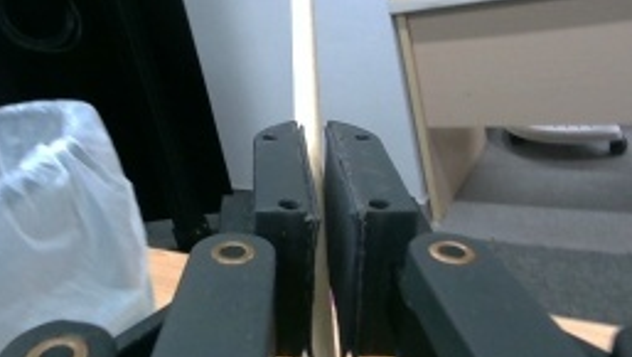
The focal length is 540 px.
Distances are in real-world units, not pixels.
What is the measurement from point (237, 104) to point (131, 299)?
167.9 centimetres

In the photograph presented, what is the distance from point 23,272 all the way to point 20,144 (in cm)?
18.8

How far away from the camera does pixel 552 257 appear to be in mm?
1457

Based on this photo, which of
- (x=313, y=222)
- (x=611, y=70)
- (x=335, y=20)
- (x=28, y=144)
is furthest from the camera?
(x=335, y=20)

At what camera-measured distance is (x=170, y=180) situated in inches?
66.98

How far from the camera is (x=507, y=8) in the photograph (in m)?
1.326

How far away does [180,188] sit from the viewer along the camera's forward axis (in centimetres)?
172.2

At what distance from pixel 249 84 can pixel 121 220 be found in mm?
1606

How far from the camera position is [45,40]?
1.416 m

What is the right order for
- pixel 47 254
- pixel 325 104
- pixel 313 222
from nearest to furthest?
pixel 313 222
pixel 47 254
pixel 325 104

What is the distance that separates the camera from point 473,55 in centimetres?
142.4

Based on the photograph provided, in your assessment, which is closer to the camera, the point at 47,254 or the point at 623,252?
the point at 47,254

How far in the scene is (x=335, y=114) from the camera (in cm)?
170.7

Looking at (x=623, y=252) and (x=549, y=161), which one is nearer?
(x=623, y=252)

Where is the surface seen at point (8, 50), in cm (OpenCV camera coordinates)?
(-82.1, -34.0, 132.9)

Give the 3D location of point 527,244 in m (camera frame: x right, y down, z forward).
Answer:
(0.566, 0.175, 1.518)

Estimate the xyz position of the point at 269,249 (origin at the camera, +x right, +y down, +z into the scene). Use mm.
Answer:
(-7, 10, 73)

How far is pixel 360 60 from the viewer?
5.158 ft

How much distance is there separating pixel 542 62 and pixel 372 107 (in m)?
0.482

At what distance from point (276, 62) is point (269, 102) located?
0.150m

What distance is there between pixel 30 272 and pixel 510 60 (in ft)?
4.508

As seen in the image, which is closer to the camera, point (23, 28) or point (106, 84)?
point (23, 28)

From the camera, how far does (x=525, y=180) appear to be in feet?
5.984
